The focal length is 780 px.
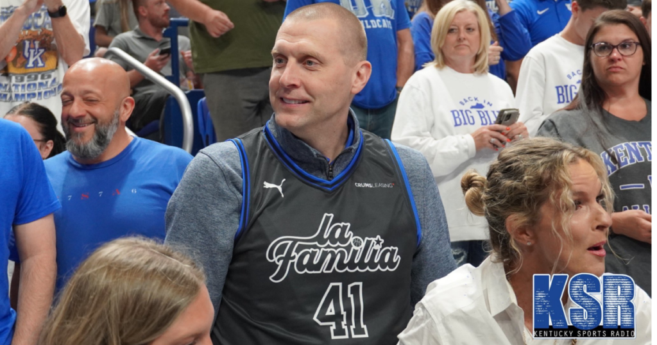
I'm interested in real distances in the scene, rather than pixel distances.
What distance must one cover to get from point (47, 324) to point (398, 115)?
2543 mm

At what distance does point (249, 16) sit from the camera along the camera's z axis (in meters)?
4.44

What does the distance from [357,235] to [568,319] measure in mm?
626

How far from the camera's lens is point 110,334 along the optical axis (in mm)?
1403

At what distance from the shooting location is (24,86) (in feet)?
14.0

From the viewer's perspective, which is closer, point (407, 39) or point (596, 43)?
point (596, 43)

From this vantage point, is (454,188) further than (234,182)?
Yes

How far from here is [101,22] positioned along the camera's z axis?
5.93 metres

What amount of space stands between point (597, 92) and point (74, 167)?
2.17 metres

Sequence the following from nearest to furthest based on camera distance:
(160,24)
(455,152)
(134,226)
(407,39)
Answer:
(134,226) → (455,152) → (407,39) → (160,24)

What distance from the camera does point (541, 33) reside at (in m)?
5.20

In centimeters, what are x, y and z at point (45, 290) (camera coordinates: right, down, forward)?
(-92, 38, 253)

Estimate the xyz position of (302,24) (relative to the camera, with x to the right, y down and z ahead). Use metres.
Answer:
(-0.08, -0.45, 2.37)

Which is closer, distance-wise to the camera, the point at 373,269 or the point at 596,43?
the point at 373,269

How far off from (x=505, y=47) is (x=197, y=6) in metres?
2.00

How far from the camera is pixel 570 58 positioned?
13.3ft

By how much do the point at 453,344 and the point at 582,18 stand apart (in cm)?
267

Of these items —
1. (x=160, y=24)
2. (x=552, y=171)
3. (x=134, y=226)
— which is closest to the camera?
(x=552, y=171)

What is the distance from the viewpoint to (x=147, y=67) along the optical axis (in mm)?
5188

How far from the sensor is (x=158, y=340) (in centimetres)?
144

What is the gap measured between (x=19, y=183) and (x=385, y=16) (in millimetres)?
2392

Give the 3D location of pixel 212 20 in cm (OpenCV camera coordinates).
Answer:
(-65, -85, 436)

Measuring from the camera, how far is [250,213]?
7.09 ft
